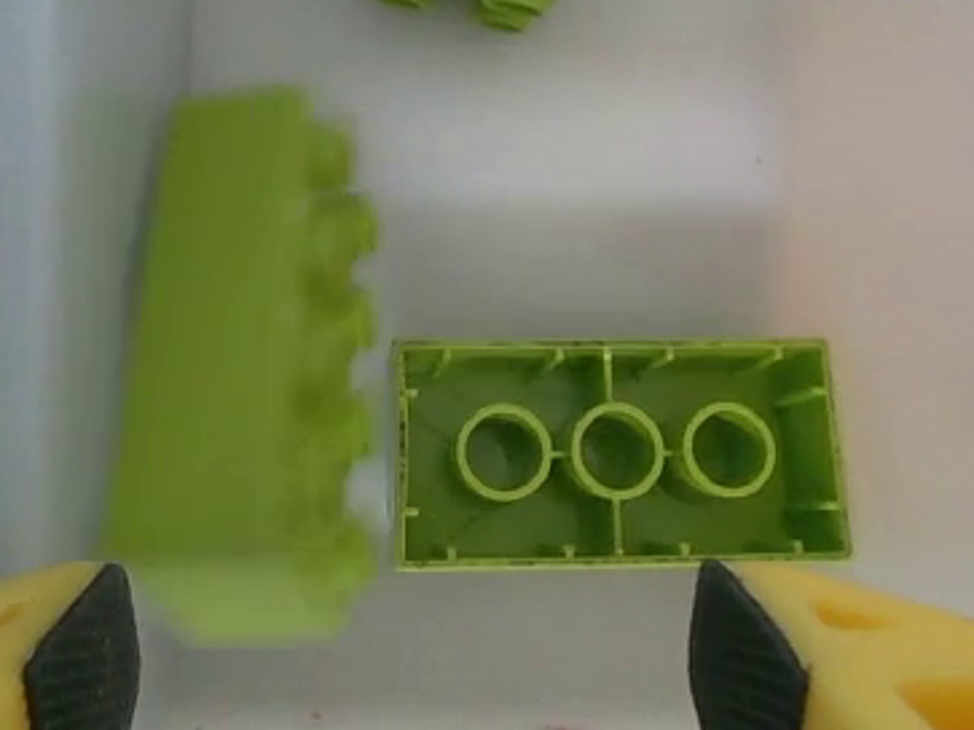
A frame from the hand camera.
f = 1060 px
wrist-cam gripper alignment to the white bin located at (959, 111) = 6.7cm right; 2.8cm up
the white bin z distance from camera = 12.7cm
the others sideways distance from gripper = 2.9cm right
